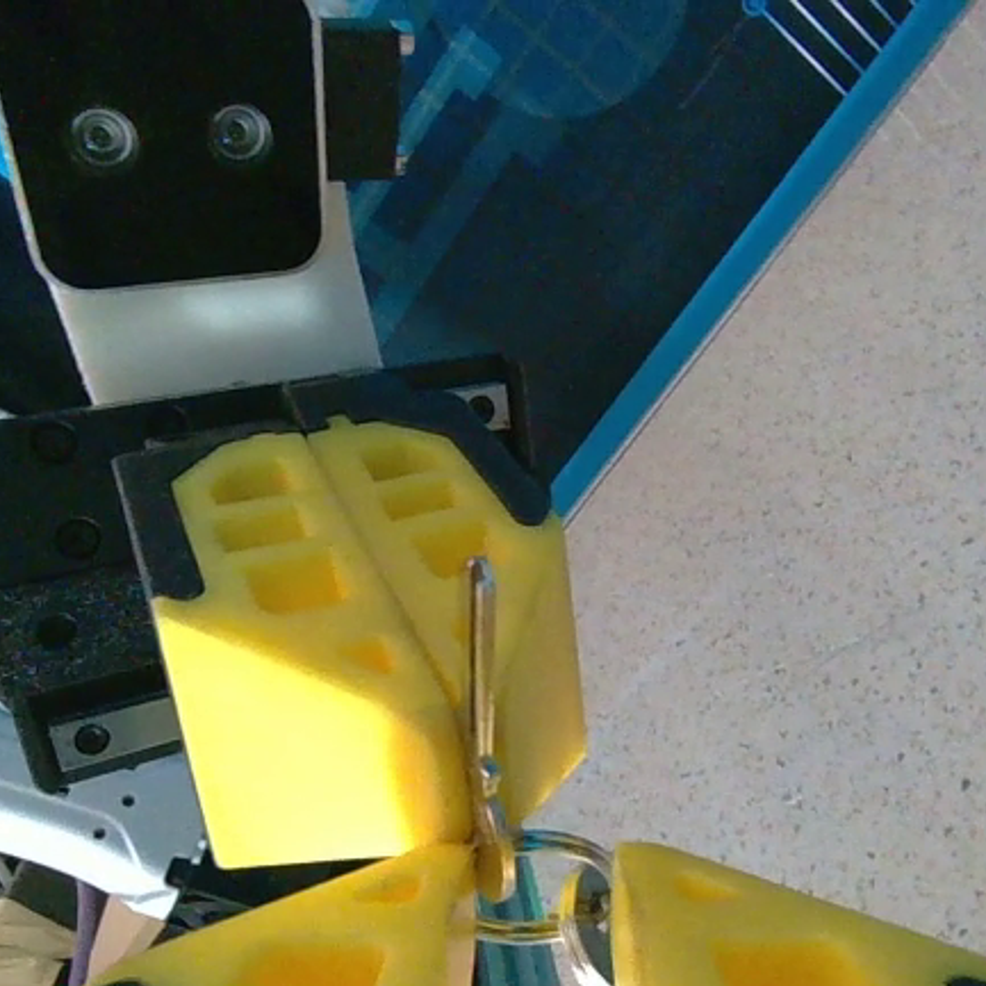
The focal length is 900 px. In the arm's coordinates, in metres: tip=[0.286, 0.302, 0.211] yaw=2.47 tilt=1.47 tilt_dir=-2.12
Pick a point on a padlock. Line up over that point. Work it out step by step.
Padlock: at (495, 861)
Where the gripper would land: (540, 886)
Error right in the image ≈ 0.000 m
Error up in the image ≈ 0.000 m
Image right, in the arm's axes = (cos(yaw), sin(yaw)) = (cos(2.47), sin(2.47)) = (-0.783, 0.622)
Image up, in the arm's axes = (-sin(yaw), cos(yaw)) = (-0.622, -0.783)
Move = error right × image right + error up × image up = 0.000 × (-0.783, 0.622) + 0.000 × (-0.622, -0.783) = (0.000, 0.000) m
New position = tip + move = (0.286, 0.302) + (0.000, 0.000) = (0.286, 0.302) m
Length of the move = √(0.000² + 0.000²) = 0.000 m
Lined up already (within 0.02 m)? 0.000 < 0.02, so yes
